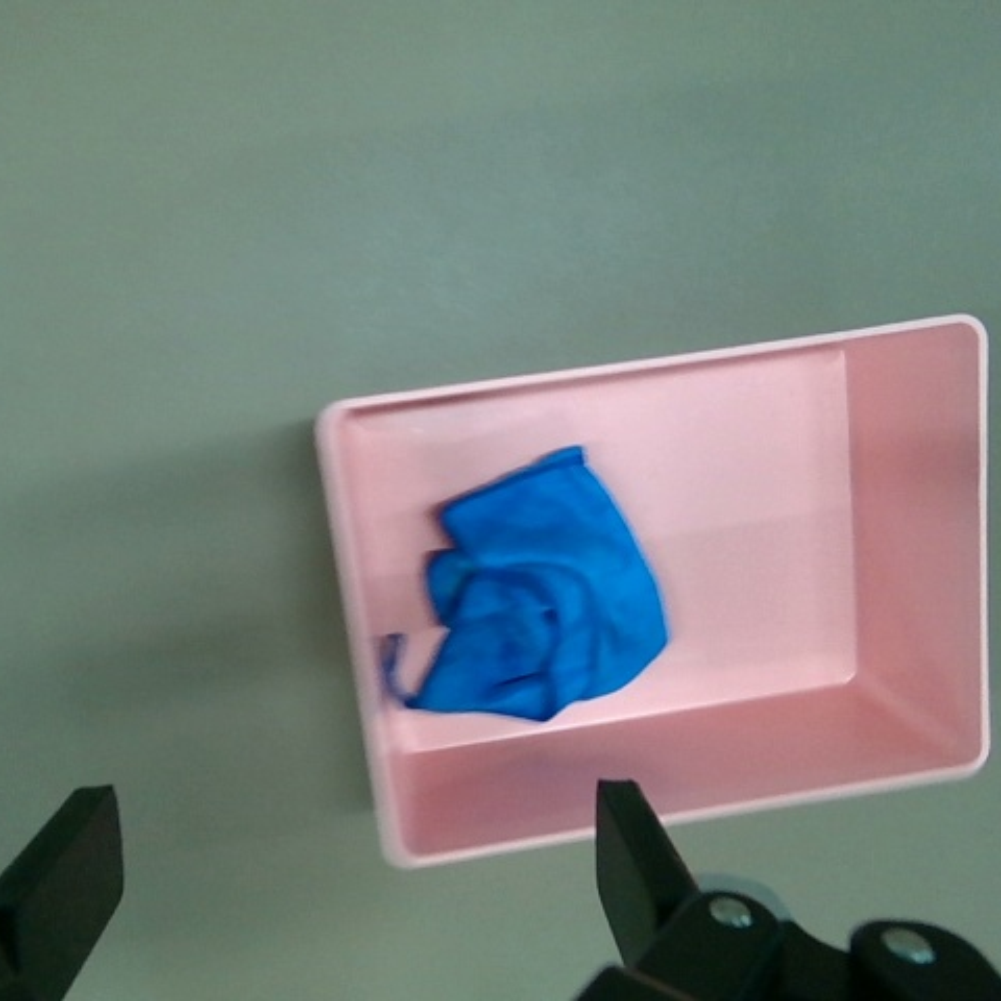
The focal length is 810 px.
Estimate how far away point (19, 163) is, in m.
0.438
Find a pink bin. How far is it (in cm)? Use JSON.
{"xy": [797, 480], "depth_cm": 49.5}
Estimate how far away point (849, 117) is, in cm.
45.7
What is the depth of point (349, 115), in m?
0.443
